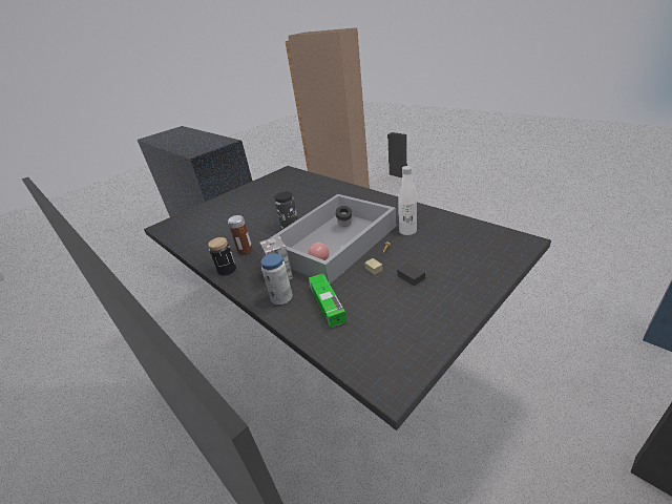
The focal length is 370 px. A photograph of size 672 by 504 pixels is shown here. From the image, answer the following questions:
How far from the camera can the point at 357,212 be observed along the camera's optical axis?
54.41 inches

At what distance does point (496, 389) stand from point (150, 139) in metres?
2.330

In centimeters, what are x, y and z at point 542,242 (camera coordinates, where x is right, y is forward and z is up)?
(63.8, 113.0, 3.1)

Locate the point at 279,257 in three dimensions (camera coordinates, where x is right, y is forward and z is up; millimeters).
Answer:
(-151, 981, -15)

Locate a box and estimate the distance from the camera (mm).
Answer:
[328, 300], 966 mm

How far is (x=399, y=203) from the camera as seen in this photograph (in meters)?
1.208

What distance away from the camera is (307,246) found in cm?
126.9

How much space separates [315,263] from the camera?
1.070 metres

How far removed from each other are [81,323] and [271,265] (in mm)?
2005

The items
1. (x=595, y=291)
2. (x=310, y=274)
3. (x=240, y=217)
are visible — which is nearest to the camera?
(x=310, y=274)

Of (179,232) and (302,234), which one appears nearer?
(302,234)

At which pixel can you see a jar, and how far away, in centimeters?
(276,278), 97.8 centimeters

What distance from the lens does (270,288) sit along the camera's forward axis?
1000mm

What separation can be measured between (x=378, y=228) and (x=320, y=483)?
971 millimetres

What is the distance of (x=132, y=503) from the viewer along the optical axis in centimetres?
138.1

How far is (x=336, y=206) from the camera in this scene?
1.413 m

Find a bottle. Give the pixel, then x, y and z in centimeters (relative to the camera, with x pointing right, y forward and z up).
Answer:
[407,204], at (23.4, 119.0, 15.6)

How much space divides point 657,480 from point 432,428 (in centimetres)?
72.5

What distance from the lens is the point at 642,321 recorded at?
1.788m

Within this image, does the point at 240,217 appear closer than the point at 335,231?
Yes
